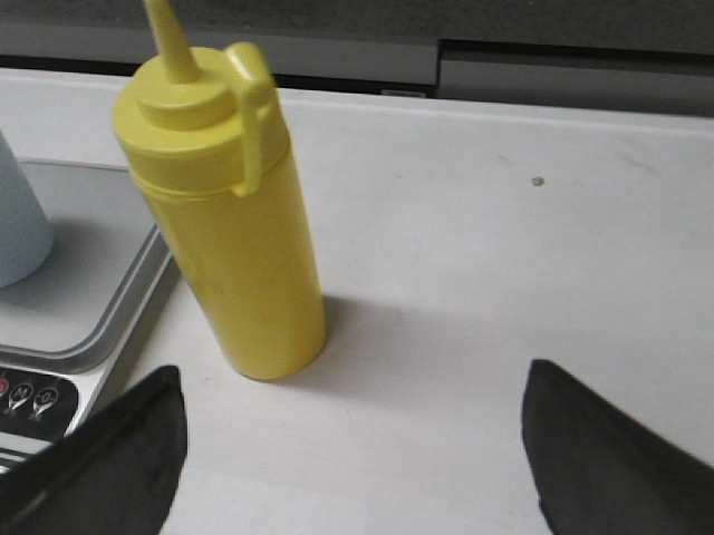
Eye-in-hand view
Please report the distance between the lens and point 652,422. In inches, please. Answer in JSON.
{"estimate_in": 11.1}
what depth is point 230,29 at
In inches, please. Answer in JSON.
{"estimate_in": 18.0}
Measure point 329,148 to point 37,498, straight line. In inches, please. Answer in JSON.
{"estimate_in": 15.2}
